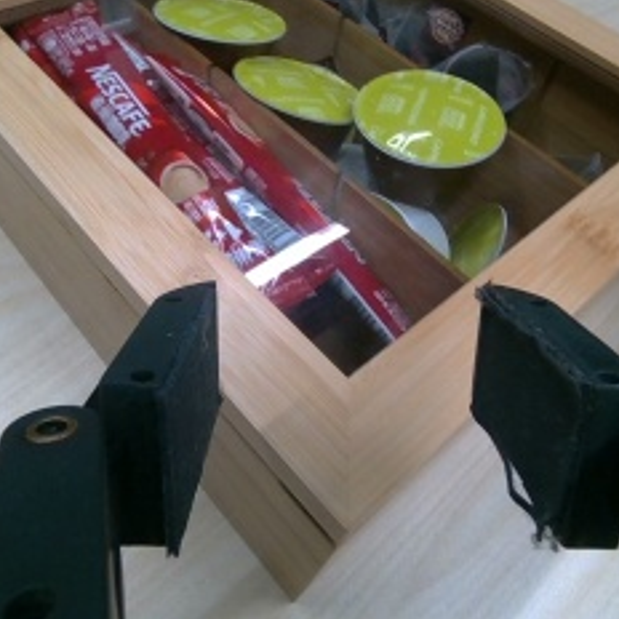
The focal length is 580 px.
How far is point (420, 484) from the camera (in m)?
0.208
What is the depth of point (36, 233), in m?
0.199
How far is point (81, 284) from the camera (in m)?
0.183
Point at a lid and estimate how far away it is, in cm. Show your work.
Location: (428, 118)
Opposite edges: (357, 95), (499, 142)
Apparent size = √((499 − 357)² + (142 − 95)²) = 150 px
True size ≈ 5.3 cm
Depth = focal length × true size ÷ apparent size = 580 × 5.3 ÷ 150 = 20.5 cm
